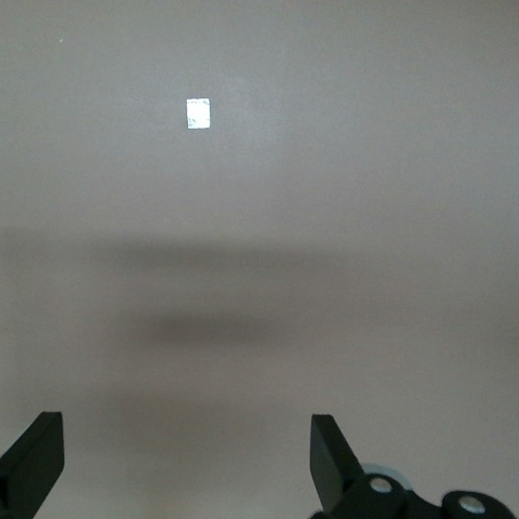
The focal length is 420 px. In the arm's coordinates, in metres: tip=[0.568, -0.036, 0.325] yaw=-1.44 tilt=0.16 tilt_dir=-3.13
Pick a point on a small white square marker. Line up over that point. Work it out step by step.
Small white square marker: pixel (198, 107)
Spot straight below the gripper: (211, 248)
Offset right in the image ≈ -0.011 m
Offset up in the image ≈ 0.155 m
Image right, in the arm's axes = (cos(yaw), sin(yaw)) = (cos(-1.44), sin(-1.44)) = (0.130, -0.991)
Image up, in the arm's axes = (-sin(yaw), cos(yaw)) = (0.991, 0.130)
Move = offset right × image right + offset up × image up = -0.011 × (0.130, -0.991) + 0.155 × (0.991, 0.130) = (0.152, 0.031) m
Goal = tip + move = (0.568, -0.036) + (0.152, 0.031) = (0.720, -0.005) m
Length of the move = √(0.152² + 0.031²) = 0.155 m
Lined up before the move (within 0.02 m)? 0.155 ≥ 0.02, so no
